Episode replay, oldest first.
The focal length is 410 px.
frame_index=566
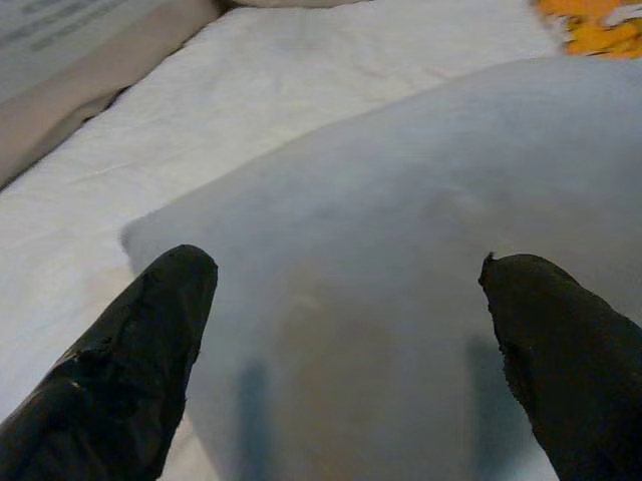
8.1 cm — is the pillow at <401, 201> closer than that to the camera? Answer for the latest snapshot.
no

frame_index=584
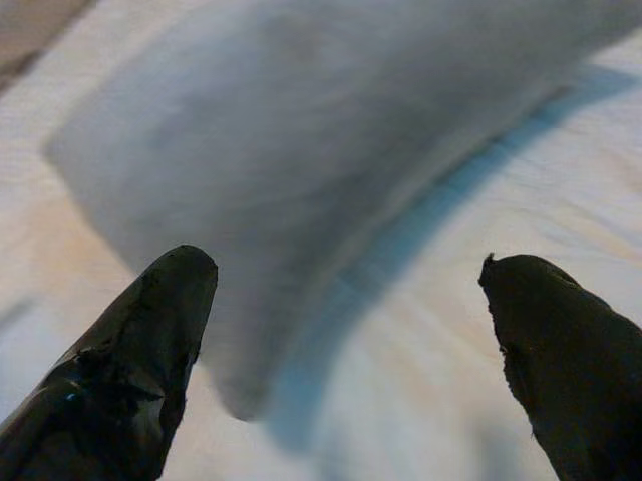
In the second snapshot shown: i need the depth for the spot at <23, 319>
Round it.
29 cm

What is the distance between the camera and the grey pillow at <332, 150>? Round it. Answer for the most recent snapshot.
18 cm

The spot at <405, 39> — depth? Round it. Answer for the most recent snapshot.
19 cm

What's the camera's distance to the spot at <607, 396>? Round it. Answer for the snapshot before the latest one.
6 cm

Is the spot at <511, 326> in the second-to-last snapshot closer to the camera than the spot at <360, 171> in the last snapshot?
yes

